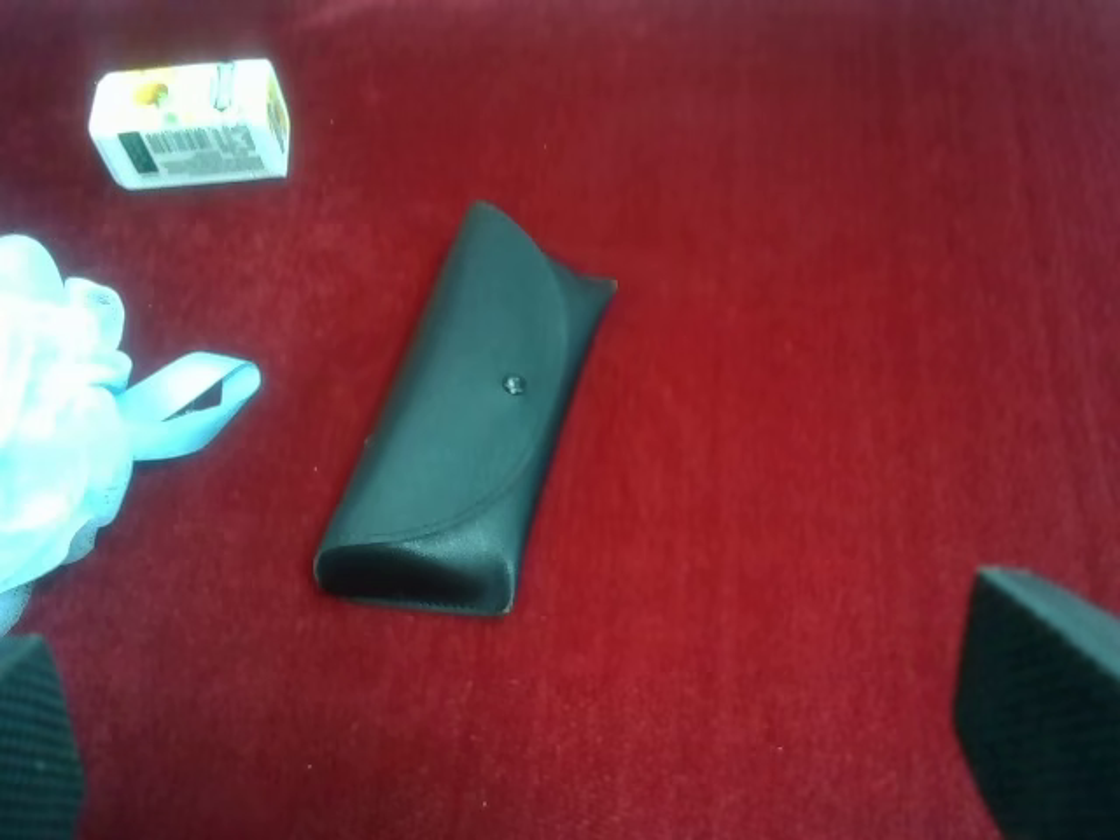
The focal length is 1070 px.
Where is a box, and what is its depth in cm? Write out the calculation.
Location: (189, 123)
Edge pixels: (183, 63), (193, 184)
Apparent size = √((193 − 183)² + (184 − 63)²) = 121 px
Physical size ≈ 5.2 cm
Distance from the camera = focal length × physical size ÷ apparent size = 1070 × 5.2 ÷ 121 = 46.0 cm
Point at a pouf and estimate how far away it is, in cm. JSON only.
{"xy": [53, 422], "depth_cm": 34.7}
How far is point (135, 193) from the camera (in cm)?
49.9
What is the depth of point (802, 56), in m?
0.535
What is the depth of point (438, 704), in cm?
36.8
